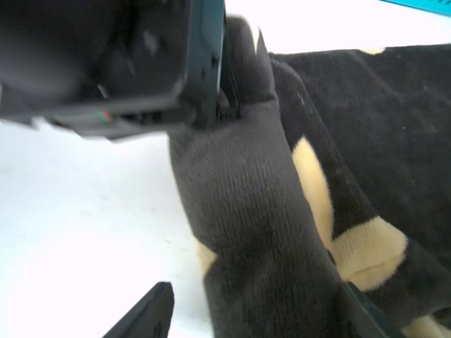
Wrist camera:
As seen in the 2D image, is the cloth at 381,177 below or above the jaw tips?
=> Above.
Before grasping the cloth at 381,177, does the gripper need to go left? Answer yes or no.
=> No.
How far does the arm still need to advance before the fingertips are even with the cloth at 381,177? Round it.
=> 0.10 metres.
